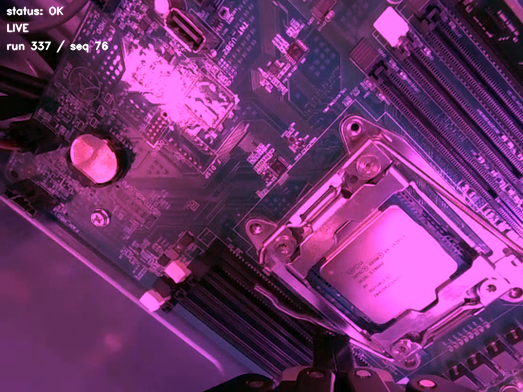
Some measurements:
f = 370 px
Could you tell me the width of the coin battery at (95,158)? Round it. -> 2 centimeters
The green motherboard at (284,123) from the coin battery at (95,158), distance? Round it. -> 8 centimeters
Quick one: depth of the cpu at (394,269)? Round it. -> 15 centimeters
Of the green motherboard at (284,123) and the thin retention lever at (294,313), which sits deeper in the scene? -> the thin retention lever
